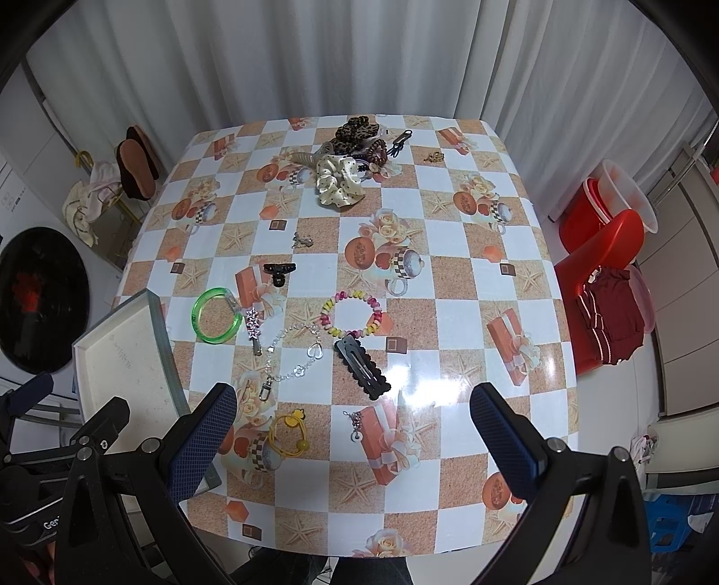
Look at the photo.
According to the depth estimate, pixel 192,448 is 2.8 in from the camera.
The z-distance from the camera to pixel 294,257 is 14.7 in.
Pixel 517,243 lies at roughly 14.6 in from the camera.
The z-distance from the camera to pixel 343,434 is 11.4 in.
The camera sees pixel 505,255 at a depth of 14.4 in.
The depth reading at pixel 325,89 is 23.9 in.
